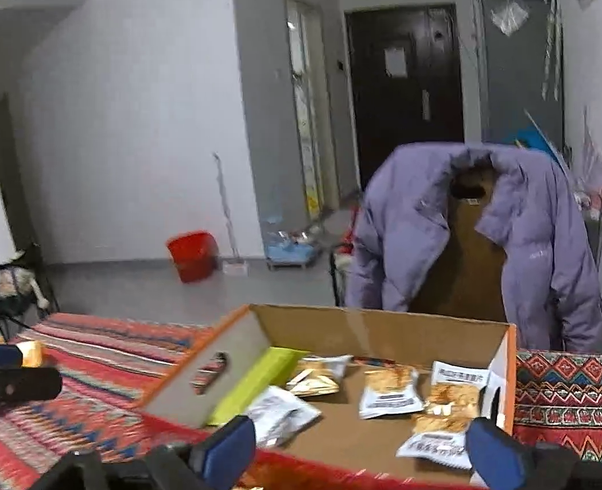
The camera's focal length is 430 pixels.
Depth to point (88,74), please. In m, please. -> approximately 3.041 metres
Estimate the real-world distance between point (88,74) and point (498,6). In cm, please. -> approximately 306.4 centimetres
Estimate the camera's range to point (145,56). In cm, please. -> approximately 278.7 centimetres
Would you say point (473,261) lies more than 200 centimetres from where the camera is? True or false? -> false
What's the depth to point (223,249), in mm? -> approximately 3100 millimetres
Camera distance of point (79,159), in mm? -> approximately 3360 millimetres
